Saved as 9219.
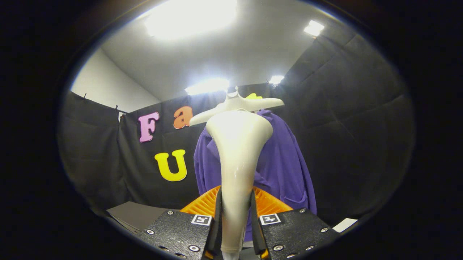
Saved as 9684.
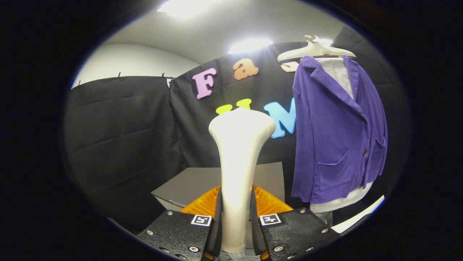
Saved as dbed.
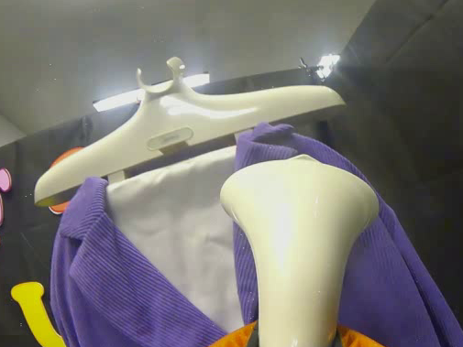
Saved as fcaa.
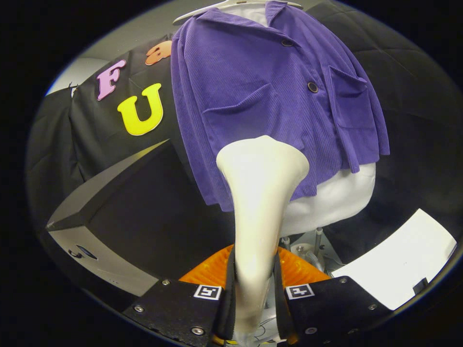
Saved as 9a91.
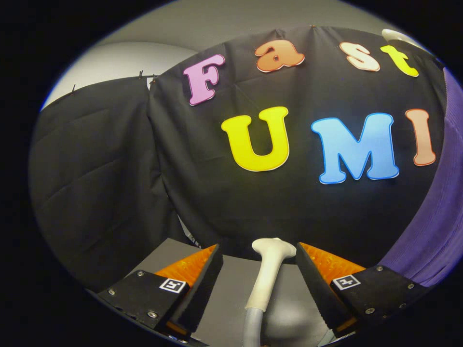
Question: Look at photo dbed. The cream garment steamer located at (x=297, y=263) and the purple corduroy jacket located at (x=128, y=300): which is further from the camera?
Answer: the purple corduroy jacket

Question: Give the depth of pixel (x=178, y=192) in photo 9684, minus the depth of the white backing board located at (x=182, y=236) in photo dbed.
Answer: 0.4 ft

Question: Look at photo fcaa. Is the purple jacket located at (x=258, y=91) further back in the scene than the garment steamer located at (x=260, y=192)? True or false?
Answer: true

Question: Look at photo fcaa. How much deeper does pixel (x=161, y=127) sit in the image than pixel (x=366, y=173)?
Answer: 1.8 ft

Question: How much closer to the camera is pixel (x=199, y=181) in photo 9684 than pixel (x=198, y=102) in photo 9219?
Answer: 2.1 ft

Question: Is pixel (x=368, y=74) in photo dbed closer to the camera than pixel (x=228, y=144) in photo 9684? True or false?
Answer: false

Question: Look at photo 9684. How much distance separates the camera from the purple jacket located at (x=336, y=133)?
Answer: 0.8 ft

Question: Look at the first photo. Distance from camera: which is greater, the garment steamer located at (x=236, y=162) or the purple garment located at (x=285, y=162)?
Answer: the purple garment

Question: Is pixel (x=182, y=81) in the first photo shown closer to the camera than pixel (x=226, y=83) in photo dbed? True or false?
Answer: false

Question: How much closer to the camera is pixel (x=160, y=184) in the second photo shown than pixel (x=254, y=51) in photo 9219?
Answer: 3.3 ft

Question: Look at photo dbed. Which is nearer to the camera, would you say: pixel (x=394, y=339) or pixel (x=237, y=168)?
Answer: pixel (x=394, y=339)

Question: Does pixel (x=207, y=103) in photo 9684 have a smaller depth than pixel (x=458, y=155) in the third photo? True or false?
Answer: false

